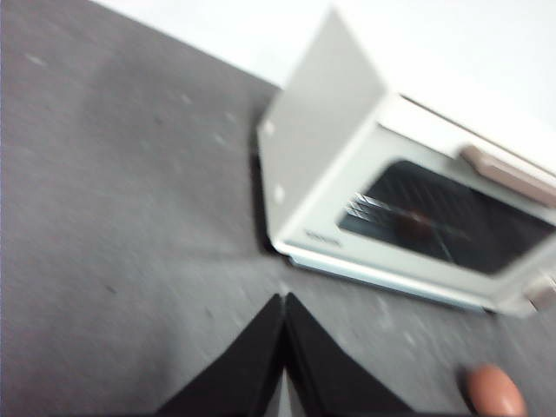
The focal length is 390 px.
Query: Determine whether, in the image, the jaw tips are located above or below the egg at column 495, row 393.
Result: above
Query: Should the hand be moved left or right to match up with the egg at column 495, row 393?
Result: right
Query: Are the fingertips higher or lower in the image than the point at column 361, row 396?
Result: higher
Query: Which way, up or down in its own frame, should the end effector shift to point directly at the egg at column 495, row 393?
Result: down
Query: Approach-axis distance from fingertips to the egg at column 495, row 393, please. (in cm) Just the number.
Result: 18.5
